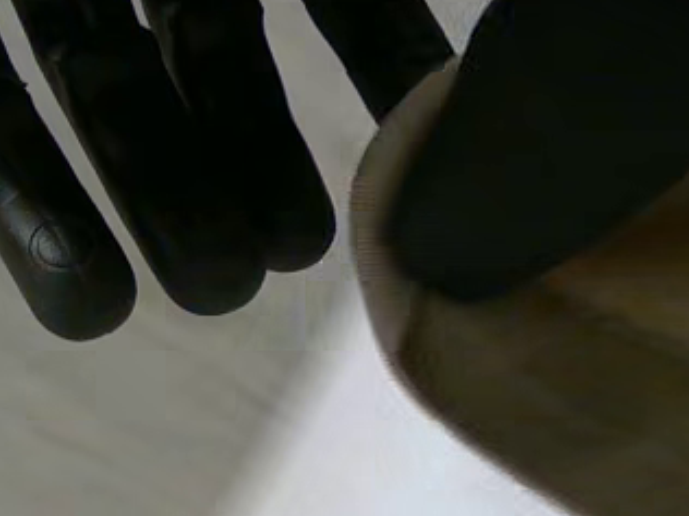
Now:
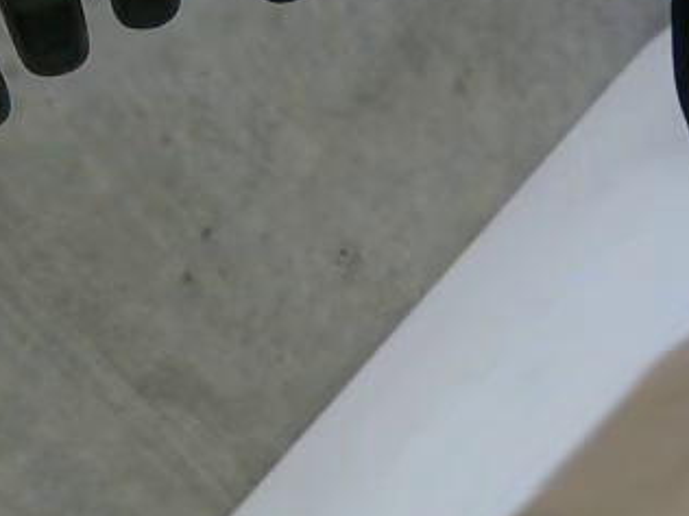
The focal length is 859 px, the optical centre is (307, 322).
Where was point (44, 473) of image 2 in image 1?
[100, 409]
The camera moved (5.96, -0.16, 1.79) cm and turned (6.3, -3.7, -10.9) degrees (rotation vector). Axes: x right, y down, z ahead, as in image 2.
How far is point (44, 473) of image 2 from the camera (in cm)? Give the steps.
Same point in image 1: (100, 409)
Lens distortion: small
Corrected for the turn = (100, 409) rotated by (-6.3, 3.7, 10.9) degrees = (133, 468)
Disparity in x = 133 - 44 = 89 px
Pixels from centre = 133 - 307 = -174 px
Depth = (focal length * move right - pixels from centre * move ahead) / disparity = (859 * 5.96 - (-174) * 1.79) / 89 = (5119.64 - (-311.46)) / 89 = 5431.1 / 89 = 61.0 cm
